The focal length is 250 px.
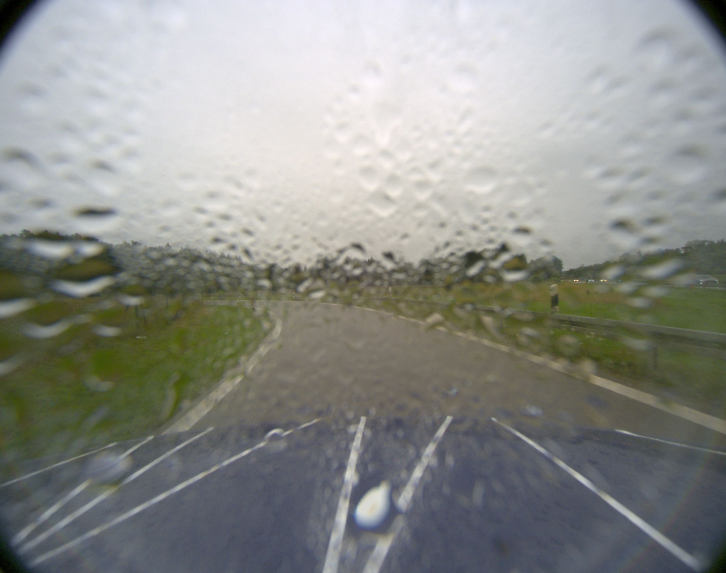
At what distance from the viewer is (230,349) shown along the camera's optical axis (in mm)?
7345

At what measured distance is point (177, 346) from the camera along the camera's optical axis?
25.3ft

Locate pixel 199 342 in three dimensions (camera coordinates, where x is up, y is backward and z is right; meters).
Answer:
(-1.80, -8.66, -5.62)

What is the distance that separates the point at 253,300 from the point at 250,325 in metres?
26.9

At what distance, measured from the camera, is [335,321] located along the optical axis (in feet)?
38.9

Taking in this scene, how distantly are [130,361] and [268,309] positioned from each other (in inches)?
657

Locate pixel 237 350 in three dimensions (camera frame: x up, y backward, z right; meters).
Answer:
(-1.75, -7.33, -3.67)

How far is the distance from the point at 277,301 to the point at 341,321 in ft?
73.6

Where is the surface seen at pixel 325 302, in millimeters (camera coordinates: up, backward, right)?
(-1291, -24314, -3678)

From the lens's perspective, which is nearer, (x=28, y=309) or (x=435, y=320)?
(x=435, y=320)

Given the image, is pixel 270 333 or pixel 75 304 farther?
pixel 75 304

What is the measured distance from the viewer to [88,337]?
19.3 ft

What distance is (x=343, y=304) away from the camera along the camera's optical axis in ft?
69.3

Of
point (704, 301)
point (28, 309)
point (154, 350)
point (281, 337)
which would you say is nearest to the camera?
point (154, 350)

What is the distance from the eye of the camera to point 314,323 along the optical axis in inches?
470

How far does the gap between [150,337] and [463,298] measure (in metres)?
18.3

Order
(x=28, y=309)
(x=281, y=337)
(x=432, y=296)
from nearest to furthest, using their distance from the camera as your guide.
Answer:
(x=281, y=337), (x=432, y=296), (x=28, y=309)

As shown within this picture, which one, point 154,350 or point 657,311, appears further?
point 657,311

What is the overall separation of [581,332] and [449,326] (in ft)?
13.8

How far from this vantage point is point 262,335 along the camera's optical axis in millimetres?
9618

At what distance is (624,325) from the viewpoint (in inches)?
283

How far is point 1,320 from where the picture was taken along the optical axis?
28.7 m

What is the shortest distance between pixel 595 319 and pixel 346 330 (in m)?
8.33
